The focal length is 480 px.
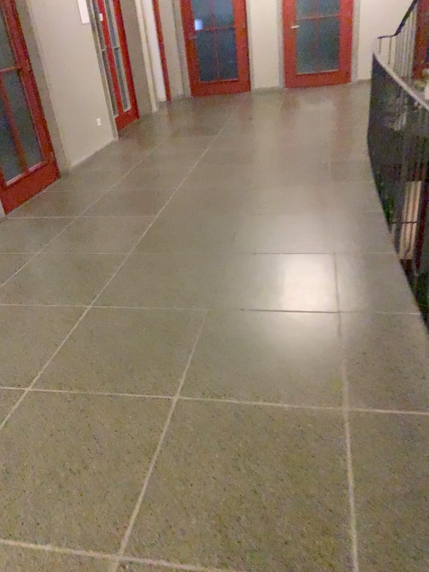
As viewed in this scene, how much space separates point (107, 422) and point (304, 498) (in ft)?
2.69

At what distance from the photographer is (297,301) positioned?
8.34ft

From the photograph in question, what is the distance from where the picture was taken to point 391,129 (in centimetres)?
292

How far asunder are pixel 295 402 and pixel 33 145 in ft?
12.3

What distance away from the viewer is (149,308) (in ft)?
8.64

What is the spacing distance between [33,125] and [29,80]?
39 centimetres

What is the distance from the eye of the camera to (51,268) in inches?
126

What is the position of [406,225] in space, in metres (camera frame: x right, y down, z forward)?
(1.15, -0.32, 2.84)

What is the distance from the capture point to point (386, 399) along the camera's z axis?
186 cm

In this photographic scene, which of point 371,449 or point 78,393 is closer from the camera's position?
point 371,449

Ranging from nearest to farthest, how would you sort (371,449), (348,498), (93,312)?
(348,498), (371,449), (93,312)

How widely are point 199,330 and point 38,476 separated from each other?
39.2 inches

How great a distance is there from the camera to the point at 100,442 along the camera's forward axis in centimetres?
182

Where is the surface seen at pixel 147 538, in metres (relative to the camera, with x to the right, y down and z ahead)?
(-0.20, 0.79, 1.46)

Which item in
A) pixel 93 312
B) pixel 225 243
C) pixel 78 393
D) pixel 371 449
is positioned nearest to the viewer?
pixel 371 449

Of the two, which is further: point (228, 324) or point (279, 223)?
point (279, 223)

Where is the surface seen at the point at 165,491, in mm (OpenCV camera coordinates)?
(-162, 714, 1603)

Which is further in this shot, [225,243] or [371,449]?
[225,243]

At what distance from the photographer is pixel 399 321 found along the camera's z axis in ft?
7.48

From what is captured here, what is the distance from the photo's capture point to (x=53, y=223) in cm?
395

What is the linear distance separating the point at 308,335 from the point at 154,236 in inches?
63.0

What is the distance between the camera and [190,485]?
162cm

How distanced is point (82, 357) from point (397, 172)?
215cm
